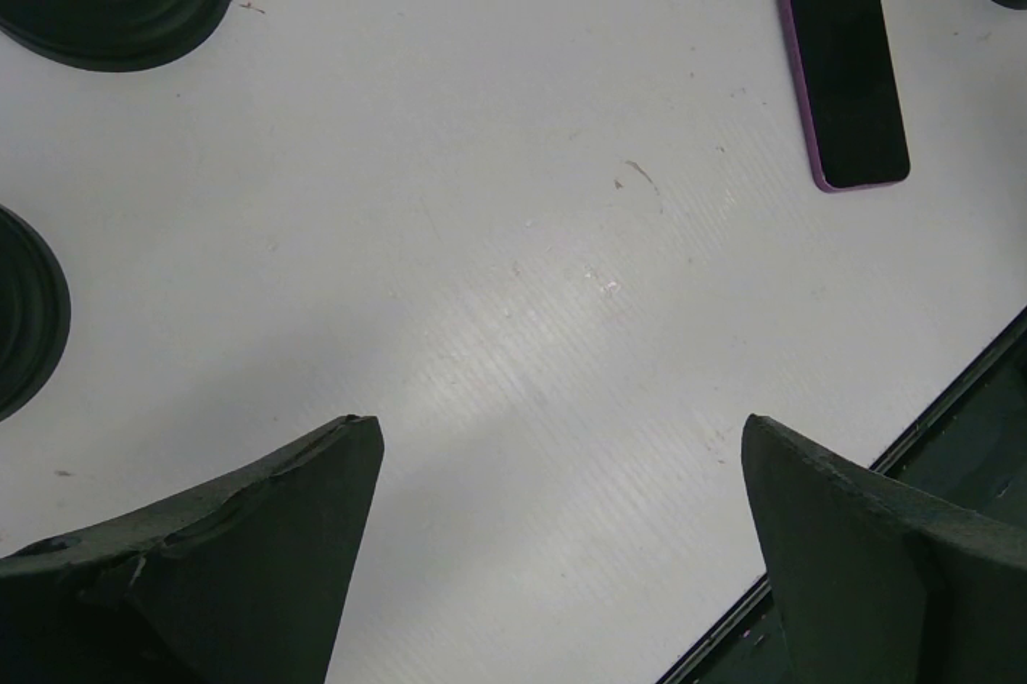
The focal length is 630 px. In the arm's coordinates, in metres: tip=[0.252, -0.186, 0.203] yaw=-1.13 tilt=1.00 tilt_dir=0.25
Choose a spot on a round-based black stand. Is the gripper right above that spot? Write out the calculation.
Round-based black stand: pixel (2, 278)
Going straight down, the gripper lands at: (461, 423)
Gap right in the image ~ -0.200 m
Gap up in the image ~ 0.062 m
Image right, in the arm's axes = (cos(yaw), sin(yaw)) = (cos(-1.13), sin(-1.13)) = (0.427, -0.904)
Image up, in the arm's axes = (-sin(yaw), cos(yaw)) = (0.904, 0.427)
Move = gap right * image right + gap up * image up = -0.200 * (0.427, -0.904) + 0.062 * (0.904, 0.427) = (-0.029, 0.207) m
New position = tip + move = (0.252, -0.186) + (-0.029, 0.207) = (0.223, 0.021) m
Length of the move = sqrt((-0.029)**2 + 0.207**2) = 0.209 m
Lined up (within 0.02 m)? 0.209 >= 0.02, so no
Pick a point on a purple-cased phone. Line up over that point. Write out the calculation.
Purple-cased phone: pixel (826, 187)
Going straight down, the gripper lands at: (461, 423)
Gap right in the image ~ 0.223 m
Gap up in the image ~ 0.146 m
Image right, in the arm's axes = (cos(yaw), sin(yaw)) = (cos(-1.13), sin(-1.13)) = (0.427, -0.904)
Image up, in the arm's axes = (-sin(yaw), cos(yaw)) = (0.904, 0.427)
Move = gap right * image right + gap up * image up = 0.223 * (0.427, -0.904) + 0.146 * (0.904, 0.427) = (0.227, -0.139) m
New position = tip + move = (0.252, -0.186) + (0.227, -0.139) = (0.479, -0.325) m
Length of the move = sqrt(0.227**2 + (-0.139)**2) = 0.266 m
Lined up before moving (within 0.02 m)? 0.266 >= 0.02, so no
